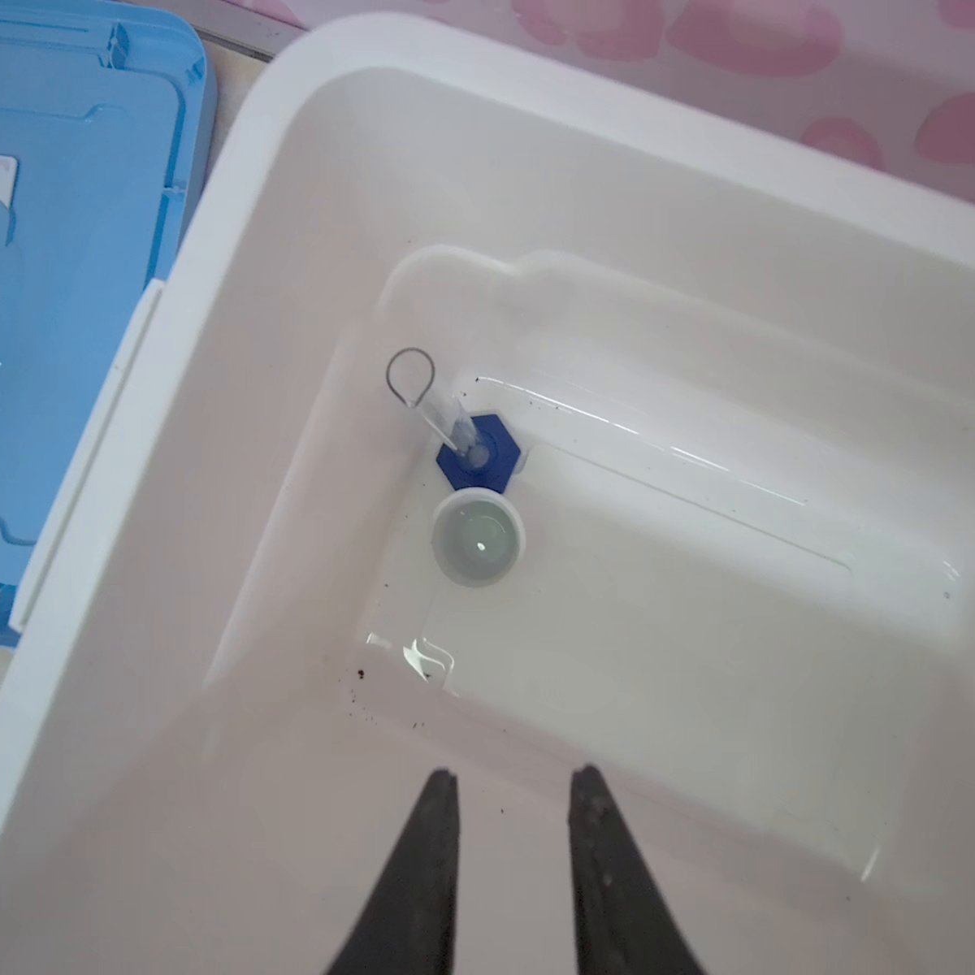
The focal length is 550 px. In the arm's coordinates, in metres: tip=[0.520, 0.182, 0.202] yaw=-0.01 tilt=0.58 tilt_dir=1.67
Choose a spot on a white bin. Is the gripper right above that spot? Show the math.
White bin: at (890, 604)
Going straight down, the gripper lands at: (527, 635)
Gap right in the picture ~ 0.179 m
Gap up in the picture ~ 0.016 m
Picture right, in the arm's axes = (cos(yaw), sin(yaw)) = (cos(-0.01), sin(-0.01)) = (1.000, -0.010)
Picture up, in the arm's axes = (-sin(yaw), cos(yaw)) = (0.010, 1.000)
Move = gap right * picture right + gap up * picture up = 0.179 * (1.000, -0.010) + 0.016 * (0.010, 1.000) = (0.179, 0.014) m
Goal = tip + move = (0.520, 0.182) + (0.179, 0.014) = (0.699, 0.196) m
Distance to move = sqrt(0.179**2 + 0.014**2) = 0.180 m
Lined up (within 0.02 m)? 0.180 >= 0.02, so no
